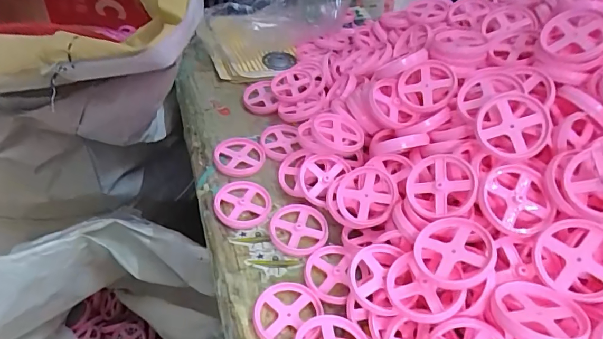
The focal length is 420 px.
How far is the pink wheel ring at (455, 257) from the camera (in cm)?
36.2
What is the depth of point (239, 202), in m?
0.475
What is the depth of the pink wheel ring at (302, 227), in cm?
46.2
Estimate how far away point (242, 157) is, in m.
0.532
